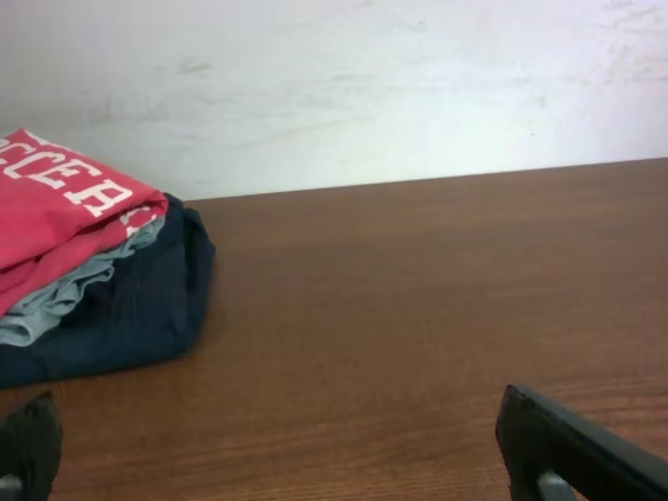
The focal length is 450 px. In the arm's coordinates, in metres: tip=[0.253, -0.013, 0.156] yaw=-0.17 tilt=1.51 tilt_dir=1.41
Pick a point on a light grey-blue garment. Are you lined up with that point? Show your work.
Light grey-blue garment: pixel (35, 315)
Where the gripper would land if it went straight down: below the picture
Gap right in the picture ≈ -0.180 m
Gap up in the picture ≈ 0.186 m
Picture right, in the arm's axes = (cos(yaw), sin(yaw)) = (cos(-0.17), sin(-0.17)) = (0.986, -0.169)
Picture up, in the arm's axes = (-sin(yaw), cos(yaw)) = (0.169, 0.986)
Move = gap right * picture right + gap up * picture up = -0.180 * (0.986, -0.169) + 0.186 * (0.169, 0.986) = (-0.146, 0.214) m
Target = tip + move = (0.253, -0.013) + (-0.146, 0.214) = (0.107, 0.201) m
Distance to move = sqrt((-0.146)^2 + 0.214^2) = 0.259 m
Lined up (within 0.02 m)? 0.259 >= 0.02, so no
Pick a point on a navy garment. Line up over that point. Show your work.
Navy garment: pixel (131, 327)
Where the gripper would land if it went straight down: below the picture
Gap right in the picture ≈ -0.120 m
Gap up in the picture ≈ 0.197 m
Picture right, in the arm's axes = (cos(yaw), sin(yaw)) = (cos(-0.17), sin(-0.17)) = (0.986, -0.169)
Picture up, in the arm's axes = (-sin(yaw), cos(yaw)) = (0.169, 0.986)
Move = gap right * picture right + gap up * picture up = -0.120 * (0.986, -0.169) + 0.197 * (0.169, 0.986) = (-0.085, 0.215) m
Target = tip + move = (0.253, -0.013) + (-0.085, 0.215) = (0.168, 0.202) m
Distance to move = sqrt((-0.085)^2 + 0.215^2) = 0.231 m
Lined up already (within 0.02 m)? 0.231 >= 0.02, so no
